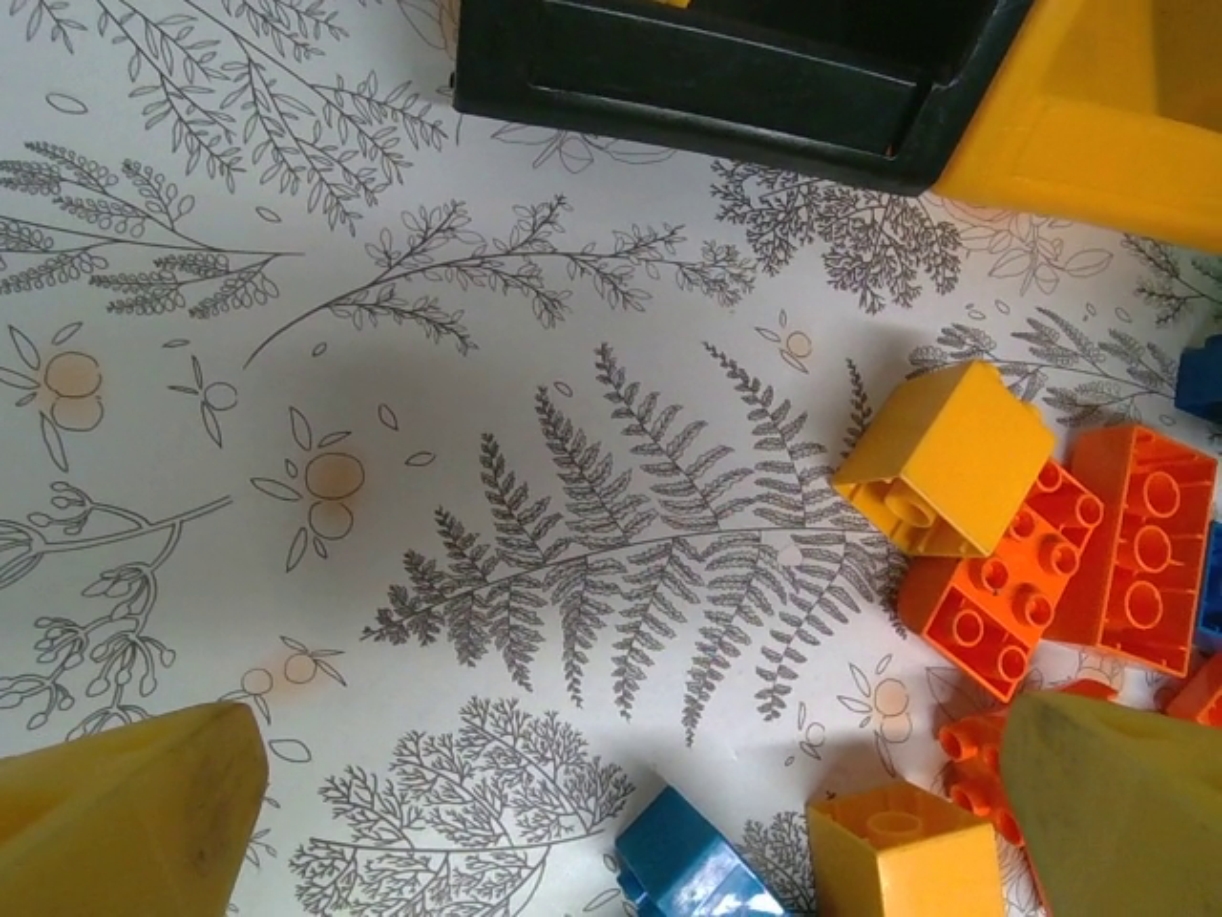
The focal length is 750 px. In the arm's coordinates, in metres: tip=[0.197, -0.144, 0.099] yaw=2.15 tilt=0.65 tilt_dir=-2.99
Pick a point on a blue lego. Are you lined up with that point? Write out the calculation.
Blue lego: at (680, 870)
Spot straight below the gripper: (519, 652)
Error right in the image ≈ 0.028 m
Error up in the image ≈ -0.042 m
Image right, in the arm's axes = (cos(yaw), sin(yaw)) = (cos(2.15), sin(2.15)) = (-0.547, 0.837)
Image up, in the arm's axes = (-sin(yaw), cos(yaw)) = (-0.837, -0.547)
Move = error right × image right + error up × image up = 0.028 × (-0.547, 0.837) + (-0.042) × (-0.837, -0.547) = (0.020, 0.046) m
Target = tip + move = (0.197, -0.144) + (0.020, 0.046) = (0.217, -0.098) m
Length of the move = √(0.020² + 0.046²) = 0.050 m
Lined up (within 0.02 m)? 0.050 ≥ 0.02, so no
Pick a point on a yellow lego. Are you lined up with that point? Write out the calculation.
Yellow lego: at (951, 453)
Spot straight below the gripper: (519, 652)
Error right in the image ≈ 0.099 m
Error up in the image ≈ 0.047 m
Image right, in the arm's axes = (cos(yaw), sin(yaw)) = (cos(2.15), sin(2.15)) = (-0.547, 0.837)
Image up, in the arm's axes = (-sin(yaw), cos(yaw)) = (-0.837, -0.547)
Move = error right × image right + error up × image up = 0.099 × (-0.547, 0.837) + 0.047 × (-0.837, -0.547) = (-0.093, 0.057) m
Target = tip + move = (0.197, -0.144) + (-0.093, 0.057) = (0.104, -0.087) m
Length of the move = √((-0.093)² + 0.057²) = 0.109 m
Lined up (within 0.02 m)? 0.109 ≥ 0.02, so no
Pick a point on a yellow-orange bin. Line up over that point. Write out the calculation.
Yellow-orange bin: at (1096, 125)
Spot straight below the gripper: (519, 652)
Error right in the image ≈ 0.136 m
Error up in the image ≈ 0.127 m
Image right, in the arm's axes = (cos(yaw), sin(yaw)) = (cos(2.15), sin(2.15)) = (-0.547, 0.837)
Image up, in the arm's axes = (-sin(yaw), cos(yaw)) = (-0.837, -0.547)
Move = error right × image right + error up × image up = 0.136 × (-0.547, 0.837) + 0.127 × (-0.837, -0.547) = (-0.181, 0.044) m
Target = tip + move = (0.197, -0.144) + (-0.181, 0.044) = (0.016, -0.100) m
Length of the move = √((-0.181)² + 0.044²) = 0.186 m
Lined up before moving (within 0.02 m)? 0.186 ≥ 0.02, so no
